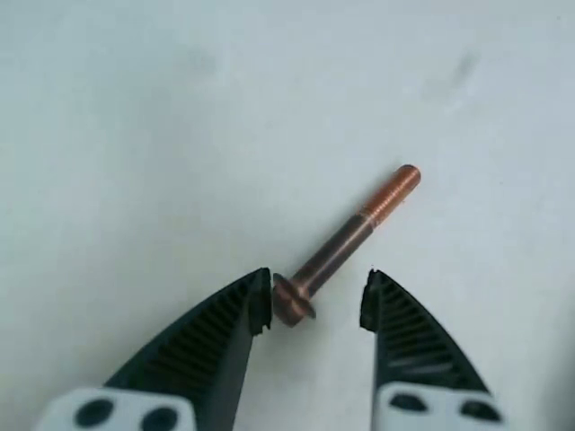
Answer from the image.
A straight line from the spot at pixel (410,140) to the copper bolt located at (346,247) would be 5.9 centimeters long.
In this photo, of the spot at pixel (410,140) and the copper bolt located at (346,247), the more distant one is the spot at pixel (410,140).
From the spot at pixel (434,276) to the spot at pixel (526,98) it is 9.2 centimeters.
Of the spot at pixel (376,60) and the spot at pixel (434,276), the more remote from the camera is the spot at pixel (376,60).
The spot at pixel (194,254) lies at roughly 16.2 centimeters from the camera.
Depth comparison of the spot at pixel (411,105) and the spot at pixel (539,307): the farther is the spot at pixel (411,105).
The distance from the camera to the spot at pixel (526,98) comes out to 17.8 centimeters.
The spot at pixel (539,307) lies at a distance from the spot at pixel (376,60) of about 12.4 centimeters.
